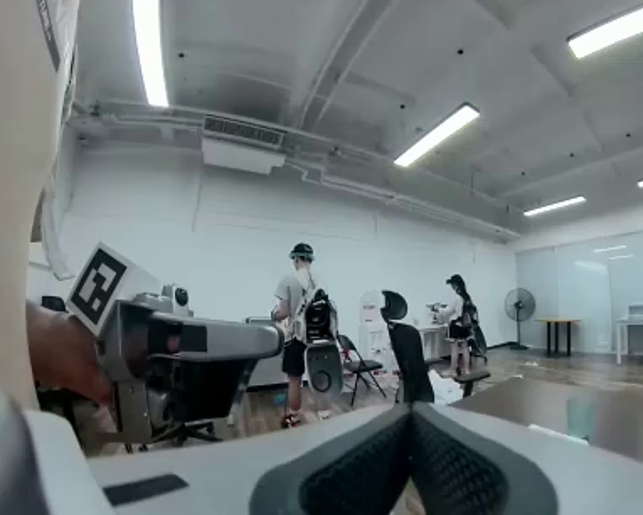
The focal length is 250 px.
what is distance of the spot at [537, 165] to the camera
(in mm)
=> approximately 3565 millimetres
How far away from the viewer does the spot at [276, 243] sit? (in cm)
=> approximately 372.2 centimetres
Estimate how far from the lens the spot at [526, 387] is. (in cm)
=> approximately 72.7 centimetres
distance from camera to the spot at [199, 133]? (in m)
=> approximately 3.376 metres
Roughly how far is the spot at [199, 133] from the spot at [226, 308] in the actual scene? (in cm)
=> approximately 231.1 centimetres
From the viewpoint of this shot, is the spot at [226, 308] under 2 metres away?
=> no
